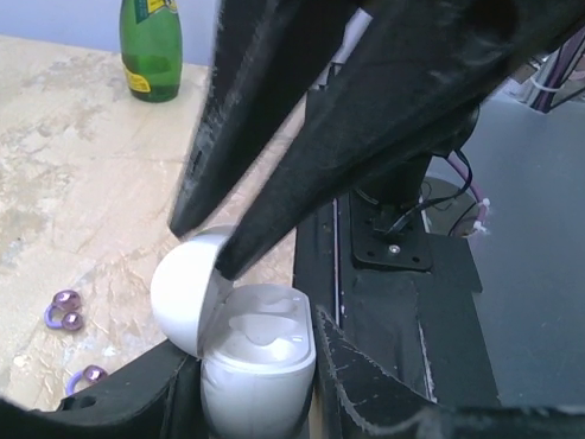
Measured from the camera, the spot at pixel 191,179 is 10.6 cm away.
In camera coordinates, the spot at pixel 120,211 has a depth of 41.2 cm.
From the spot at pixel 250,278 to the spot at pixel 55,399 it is 16.2 cm.
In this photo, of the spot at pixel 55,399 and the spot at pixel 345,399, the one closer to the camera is the spot at pixel 345,399.
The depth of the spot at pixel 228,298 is 12.6 cm.
